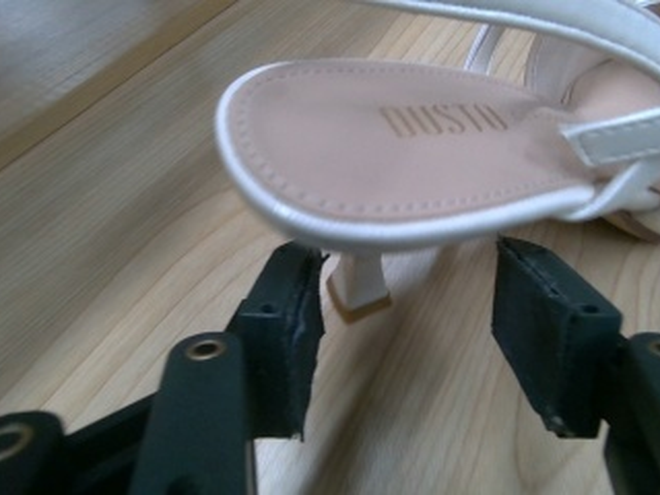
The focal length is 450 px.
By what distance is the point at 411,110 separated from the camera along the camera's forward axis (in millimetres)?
95

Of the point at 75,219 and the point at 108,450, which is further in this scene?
the point at 75,219

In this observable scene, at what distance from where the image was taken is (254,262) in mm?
142

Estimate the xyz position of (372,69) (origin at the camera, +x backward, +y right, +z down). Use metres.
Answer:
(-0.101, 0.010, -0.040)

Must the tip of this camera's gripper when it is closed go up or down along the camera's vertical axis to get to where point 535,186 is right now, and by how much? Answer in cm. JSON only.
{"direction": "up", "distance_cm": 1.9}

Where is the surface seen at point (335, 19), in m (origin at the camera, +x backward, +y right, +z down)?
(-0.216, 0.003, -0.111)

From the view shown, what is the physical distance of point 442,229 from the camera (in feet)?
0.251

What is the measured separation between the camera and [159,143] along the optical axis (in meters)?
0.175

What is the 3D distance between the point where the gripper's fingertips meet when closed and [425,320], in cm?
2.3

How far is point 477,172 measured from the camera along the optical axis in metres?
0.086

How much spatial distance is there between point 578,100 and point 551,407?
9.7 centimetres

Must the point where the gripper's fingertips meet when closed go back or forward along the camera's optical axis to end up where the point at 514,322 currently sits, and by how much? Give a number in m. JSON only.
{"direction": "back", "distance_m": 0.025}

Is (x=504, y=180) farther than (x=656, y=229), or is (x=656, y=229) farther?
(x=656, y=229)

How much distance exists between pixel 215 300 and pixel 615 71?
13.6cm

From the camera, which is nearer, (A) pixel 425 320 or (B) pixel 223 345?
(B) pixel 223 345

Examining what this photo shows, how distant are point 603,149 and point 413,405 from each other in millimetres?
75

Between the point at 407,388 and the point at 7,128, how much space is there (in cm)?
17.1

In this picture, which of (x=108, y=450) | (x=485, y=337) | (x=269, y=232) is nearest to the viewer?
(x=108, y=450)

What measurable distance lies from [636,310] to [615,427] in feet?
0.248

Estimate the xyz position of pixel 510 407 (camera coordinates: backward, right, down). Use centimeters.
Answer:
(-11.2, 4.7, 4.1)

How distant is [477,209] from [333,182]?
0.088 feet

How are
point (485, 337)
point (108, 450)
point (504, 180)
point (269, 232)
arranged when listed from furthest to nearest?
point (269, 232)
point (485, 337)
point (504, 180)
point (108, 450)

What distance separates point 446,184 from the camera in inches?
3.26

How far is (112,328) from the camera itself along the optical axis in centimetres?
13.3

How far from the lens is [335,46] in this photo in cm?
20.3

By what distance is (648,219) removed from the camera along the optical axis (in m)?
0.117

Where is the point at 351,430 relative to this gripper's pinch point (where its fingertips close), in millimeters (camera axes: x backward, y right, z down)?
(-1, -12, 40)
